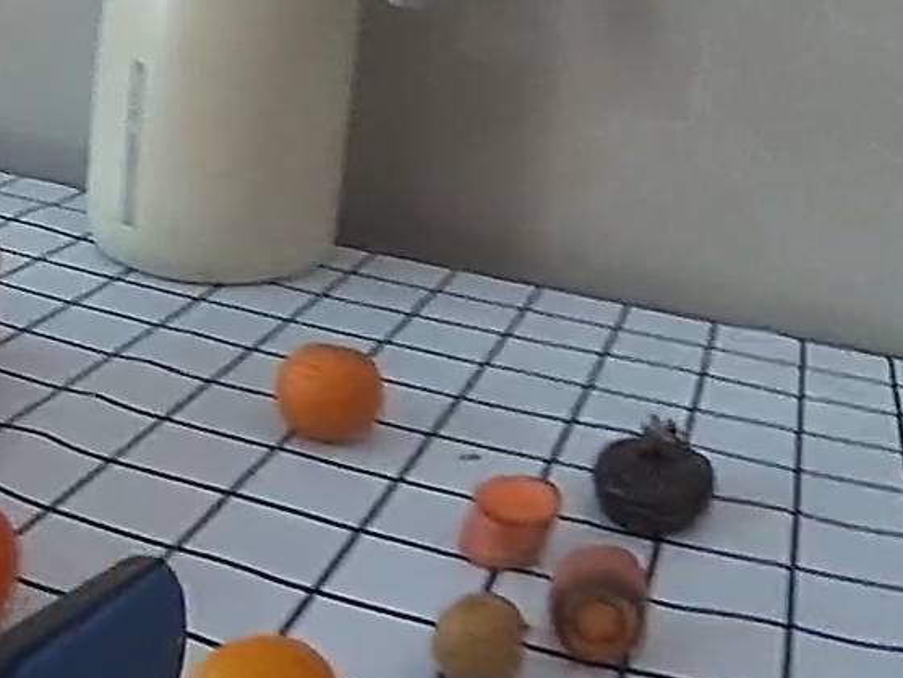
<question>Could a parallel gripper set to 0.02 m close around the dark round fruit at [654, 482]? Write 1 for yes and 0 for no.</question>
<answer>0</answer>
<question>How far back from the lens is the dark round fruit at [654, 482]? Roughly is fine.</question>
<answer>16 in</answer>
